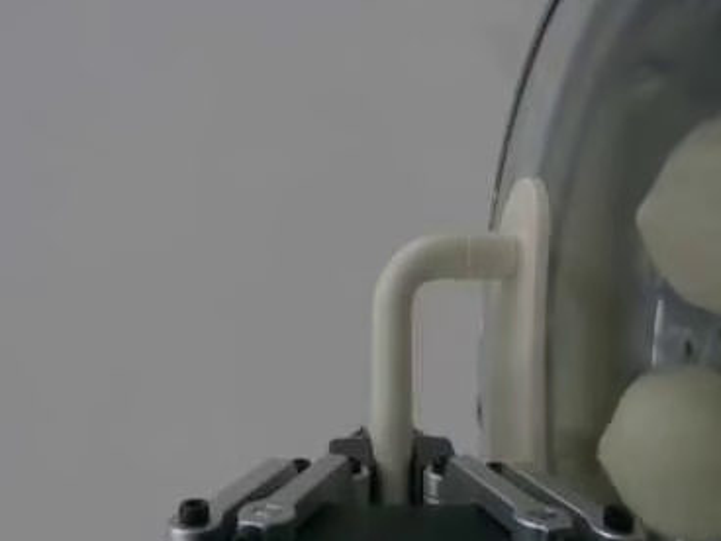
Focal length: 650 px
Which is farther away in this picture, the spot at pixel (69, 534) or the spot at pixel (177, 0)? Return JSON.
Answer: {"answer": "spot at pixel (177, 0)"}
Estimate the distance that separates the spot at pixel (265, 116) and the spot at pixel (87, 367). Measure in inches. Return JSON.
Answer: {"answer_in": 10.6}
I'd like to know the distance between the spot at pixel (145, 234) and the spot at pixel (69, 534). Measure in inches. Return JSON.
Answer: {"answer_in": 10.0}
Along the viewing direction, how far away is the spot at pixel (145, 234)? Measure in inches. Return JSON.
Answer: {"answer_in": 22.4}
i need the depth for the spot at pixel (179, 73)
Measure in inches. Return JSON.
Answer: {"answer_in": 23.5}
What's the as-the-crow-flies distance from the spot at pixel (189, 140) to the spot at pixel (179, 73)? Measure in inches. Return JSON.
Answer: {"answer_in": 2.6}
How far from the camera would you say the spot at pixel (265, 116) is? Measure in inches. Return JSON.
Answer: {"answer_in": 23.4}
